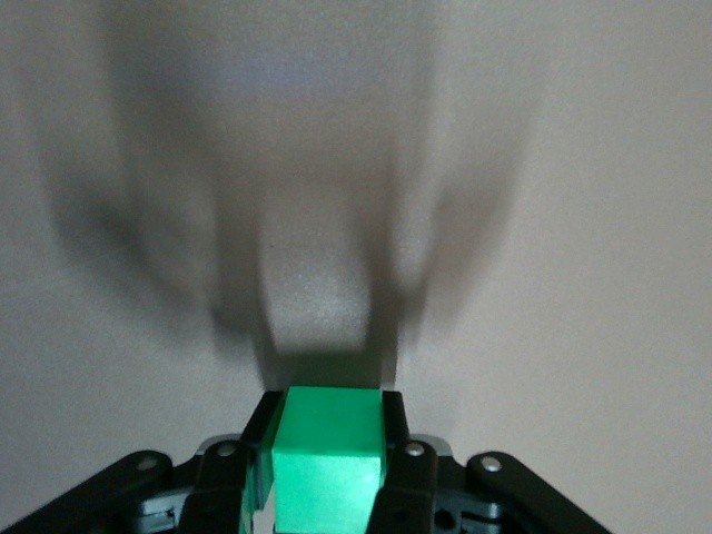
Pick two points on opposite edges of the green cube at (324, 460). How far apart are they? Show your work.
True span: about 3.2 cm
Endpoints: (273, 460), (384, 460)
Span in the image = 384 - 273 = 111 px
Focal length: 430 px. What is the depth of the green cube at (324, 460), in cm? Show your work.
Distance = focal length * true span / span in the image = 430 * 3.2 / 111 = 12.4 cm
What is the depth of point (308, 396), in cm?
14.9
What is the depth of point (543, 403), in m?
0.170
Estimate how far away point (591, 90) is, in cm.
11.6
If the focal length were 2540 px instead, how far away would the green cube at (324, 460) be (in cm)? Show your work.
Distance = focal length * true span / span in the image = 2540 * 3.2 / 111 = 73.2 cm
